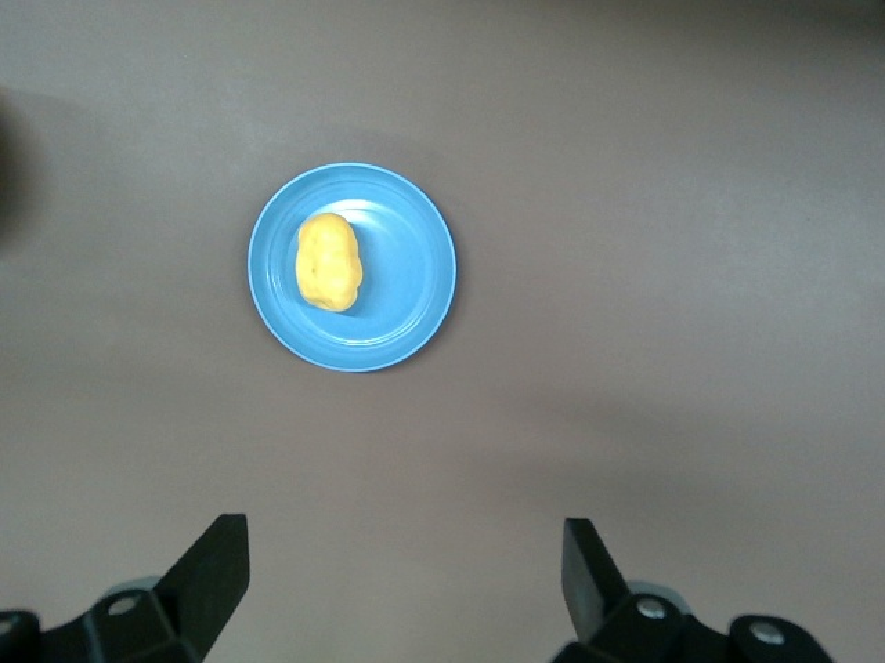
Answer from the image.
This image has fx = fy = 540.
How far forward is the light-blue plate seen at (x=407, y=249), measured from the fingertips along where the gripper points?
About 37.3 centimeters along the axis.
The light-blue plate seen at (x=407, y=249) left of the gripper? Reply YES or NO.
YES.
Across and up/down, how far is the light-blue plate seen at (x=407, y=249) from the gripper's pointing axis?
Move the gripper 2.3 centimeters to the left and 10.0 centimeters up.
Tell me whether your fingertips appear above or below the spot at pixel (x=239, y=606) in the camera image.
In the camera image, the fingertips are above the spot at pixel (x=239, y=606).
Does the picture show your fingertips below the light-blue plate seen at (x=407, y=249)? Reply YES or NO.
YES.
